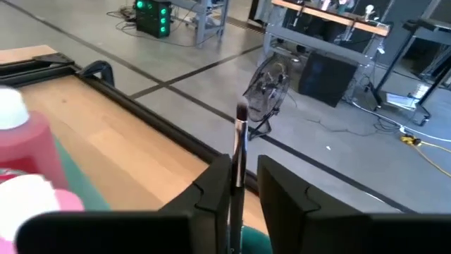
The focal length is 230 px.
> To aim at the thin brush @ column 240, row 144, where should the TCP go, across and up or down? [m]
left by 0.004, up by 0.015
> Need depth of the thin brush @ column 240, row 144 from the camera. [m]
0.095
